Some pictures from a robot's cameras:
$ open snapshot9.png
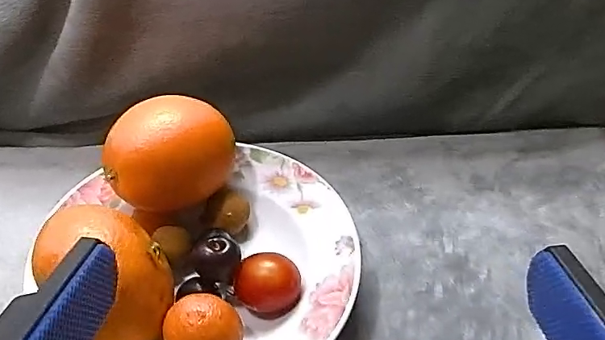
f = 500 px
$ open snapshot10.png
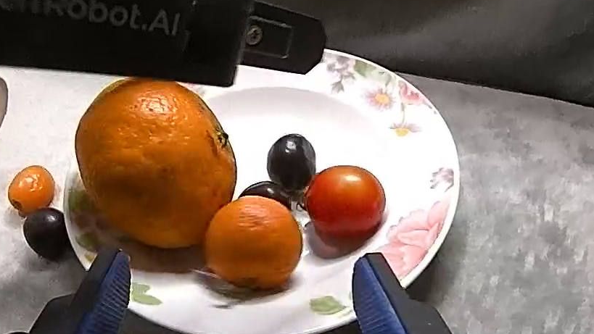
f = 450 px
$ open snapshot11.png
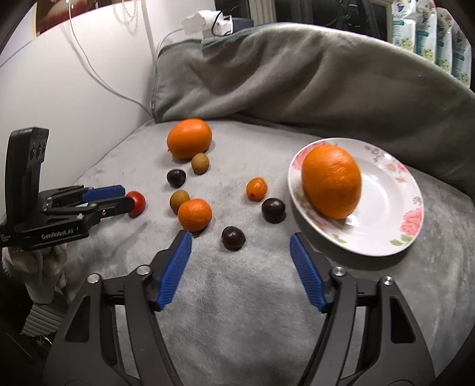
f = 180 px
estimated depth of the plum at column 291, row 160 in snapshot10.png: 8 inches.
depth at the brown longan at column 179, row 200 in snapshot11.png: 8 inches.
